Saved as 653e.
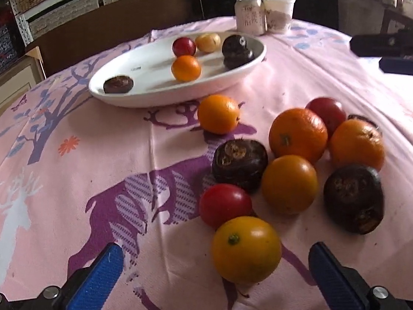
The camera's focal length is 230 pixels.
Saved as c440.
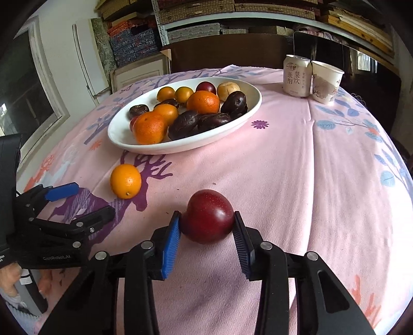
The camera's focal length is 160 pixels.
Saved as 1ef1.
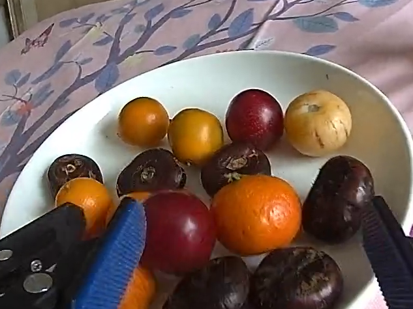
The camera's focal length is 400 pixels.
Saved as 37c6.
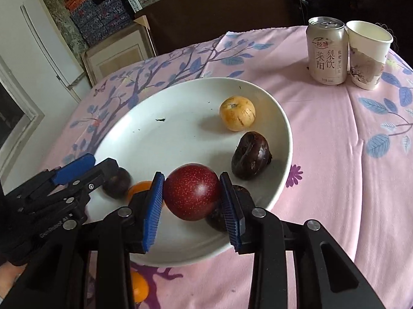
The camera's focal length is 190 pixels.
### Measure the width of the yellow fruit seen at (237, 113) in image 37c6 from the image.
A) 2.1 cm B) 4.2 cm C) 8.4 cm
B

